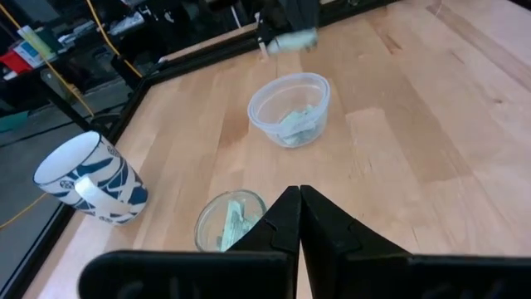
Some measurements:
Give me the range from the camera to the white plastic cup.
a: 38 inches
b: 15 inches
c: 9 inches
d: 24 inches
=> b
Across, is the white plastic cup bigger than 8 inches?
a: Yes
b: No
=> b
